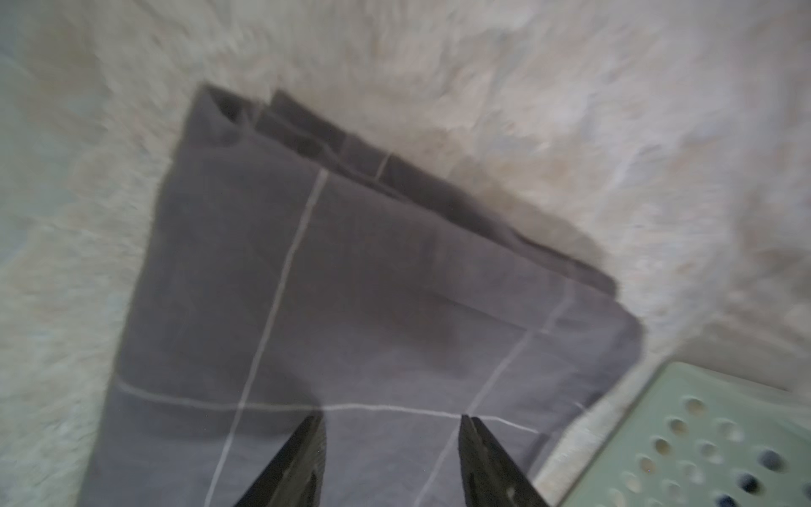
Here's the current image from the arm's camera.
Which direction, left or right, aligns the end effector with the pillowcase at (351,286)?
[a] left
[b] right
[a] left

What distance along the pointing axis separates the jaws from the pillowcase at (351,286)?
0.017 meters

